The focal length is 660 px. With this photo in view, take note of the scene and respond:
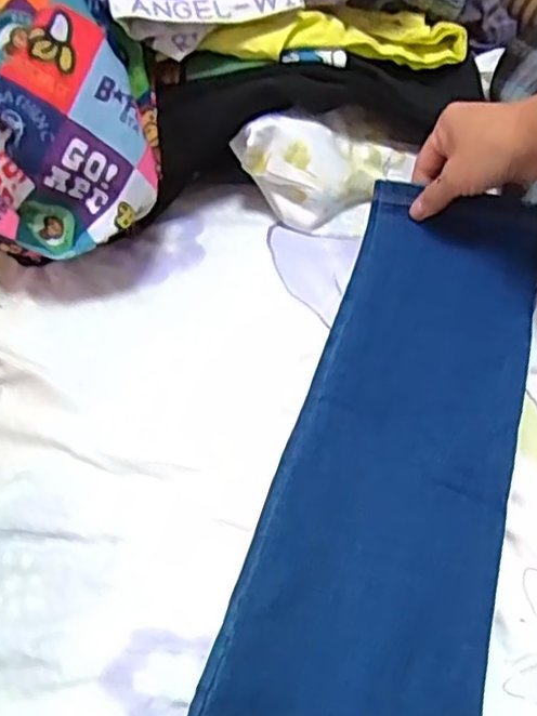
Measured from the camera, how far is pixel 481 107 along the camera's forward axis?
0.487 metres

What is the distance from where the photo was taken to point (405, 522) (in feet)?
1.429

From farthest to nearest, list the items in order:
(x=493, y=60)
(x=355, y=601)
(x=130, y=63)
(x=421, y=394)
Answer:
(x=493, y=60) > (x=130, y=63) > (x=421, y=394) > (x=355, y=601)

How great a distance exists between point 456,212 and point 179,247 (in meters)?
0.223

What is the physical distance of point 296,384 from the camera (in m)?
0.499

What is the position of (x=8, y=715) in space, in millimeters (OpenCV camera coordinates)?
(-170, 236, 414)

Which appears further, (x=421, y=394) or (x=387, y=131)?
(x=387, y=131)

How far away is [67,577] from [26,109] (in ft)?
1.018

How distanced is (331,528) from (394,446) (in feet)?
0.245

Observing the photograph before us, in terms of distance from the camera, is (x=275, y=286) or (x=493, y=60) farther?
(x=493, y=60)

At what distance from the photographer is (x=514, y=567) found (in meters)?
0.415

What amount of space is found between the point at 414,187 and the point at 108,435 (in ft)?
0.974

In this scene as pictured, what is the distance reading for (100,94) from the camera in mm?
505

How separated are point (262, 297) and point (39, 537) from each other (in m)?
0.244

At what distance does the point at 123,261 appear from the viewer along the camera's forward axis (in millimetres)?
589

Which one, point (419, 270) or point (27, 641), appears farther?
point (419, 270)

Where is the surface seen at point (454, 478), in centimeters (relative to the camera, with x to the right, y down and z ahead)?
(13.1, 8.6, 44.4)

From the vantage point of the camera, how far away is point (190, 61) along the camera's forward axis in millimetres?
545

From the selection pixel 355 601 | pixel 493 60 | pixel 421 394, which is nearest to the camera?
pixel 355 601

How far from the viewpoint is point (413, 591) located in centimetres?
41.0

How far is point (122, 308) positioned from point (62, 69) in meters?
0.160

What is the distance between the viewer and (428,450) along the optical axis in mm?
456

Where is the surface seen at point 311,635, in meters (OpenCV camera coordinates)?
(0.028, 0.179, 0.397)
